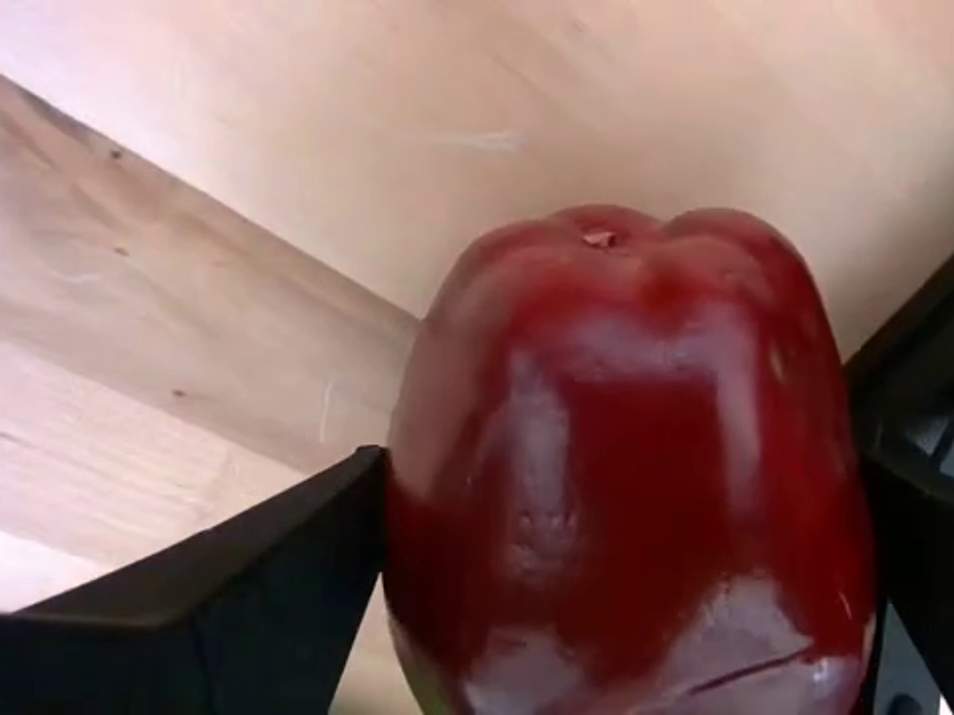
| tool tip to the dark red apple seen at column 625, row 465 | 37 millimeters |
